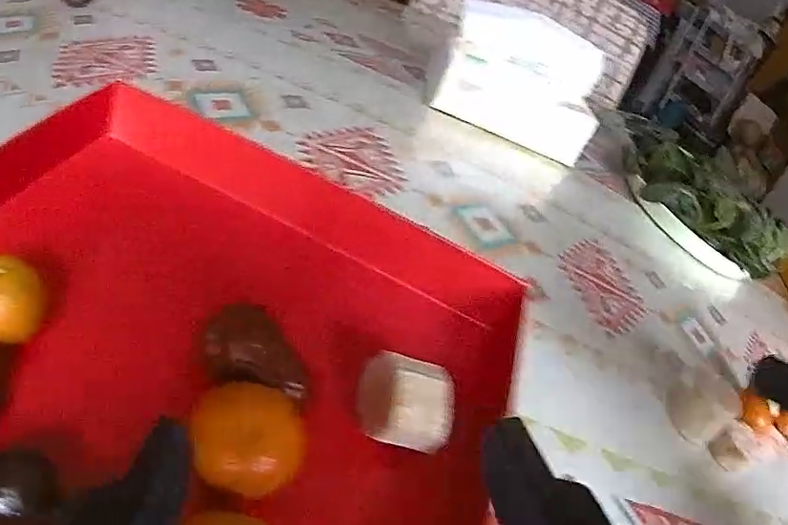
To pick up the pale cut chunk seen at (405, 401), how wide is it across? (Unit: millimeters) About 37 mm across.
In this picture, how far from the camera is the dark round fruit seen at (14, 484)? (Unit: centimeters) It's roughly 13.5 cm from the lens.
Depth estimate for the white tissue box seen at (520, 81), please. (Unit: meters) 0.438 m.
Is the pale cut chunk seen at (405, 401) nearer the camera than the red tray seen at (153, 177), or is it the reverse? The pale cut chunk.
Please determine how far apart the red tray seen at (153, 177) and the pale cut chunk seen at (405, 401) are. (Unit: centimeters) They're about 16.8 cm apart.
